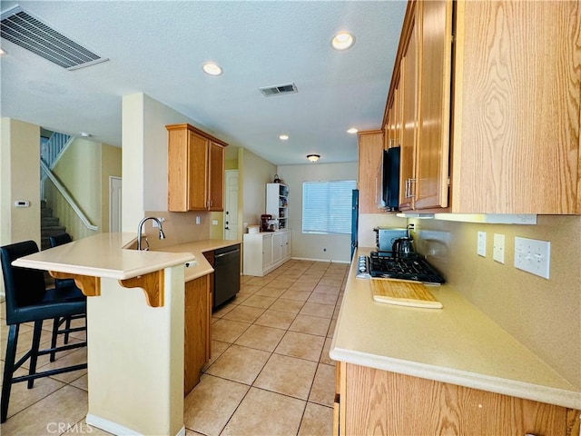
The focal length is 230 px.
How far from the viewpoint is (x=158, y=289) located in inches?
48.3

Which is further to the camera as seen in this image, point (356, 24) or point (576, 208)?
point (356, 24)

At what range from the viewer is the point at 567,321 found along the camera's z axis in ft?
2.09

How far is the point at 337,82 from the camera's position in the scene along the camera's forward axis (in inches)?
92.5

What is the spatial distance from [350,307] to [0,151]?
203 inches

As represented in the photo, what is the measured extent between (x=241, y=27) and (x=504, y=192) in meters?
1.87

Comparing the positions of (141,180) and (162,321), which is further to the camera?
(141,180)

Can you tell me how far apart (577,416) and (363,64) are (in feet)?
7.74

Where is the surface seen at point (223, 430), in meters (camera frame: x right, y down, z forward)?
(-0.41, 1.29, 1.43)

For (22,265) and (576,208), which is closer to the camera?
(576,208)

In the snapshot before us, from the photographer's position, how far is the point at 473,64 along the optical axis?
66 cm

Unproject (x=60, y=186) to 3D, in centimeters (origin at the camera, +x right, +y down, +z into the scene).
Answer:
(-478, -65, 488)

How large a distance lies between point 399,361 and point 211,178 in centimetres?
321

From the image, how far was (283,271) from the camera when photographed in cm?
527

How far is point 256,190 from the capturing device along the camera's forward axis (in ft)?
18.1

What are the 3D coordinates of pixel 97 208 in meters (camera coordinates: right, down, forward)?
(-3.87, -0.19, 4.71)

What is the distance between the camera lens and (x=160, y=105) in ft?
9.21

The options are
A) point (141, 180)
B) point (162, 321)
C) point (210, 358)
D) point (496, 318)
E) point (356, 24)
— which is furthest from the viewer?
point (141, 180)

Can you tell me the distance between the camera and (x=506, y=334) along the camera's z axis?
870 mm

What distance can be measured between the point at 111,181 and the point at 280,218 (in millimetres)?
3735

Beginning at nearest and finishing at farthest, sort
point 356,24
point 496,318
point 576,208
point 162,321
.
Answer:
point 576,208
point 496,318
point 162,321
point 356,24

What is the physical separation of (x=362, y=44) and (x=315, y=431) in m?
2.70

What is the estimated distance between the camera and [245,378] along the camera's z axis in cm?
188
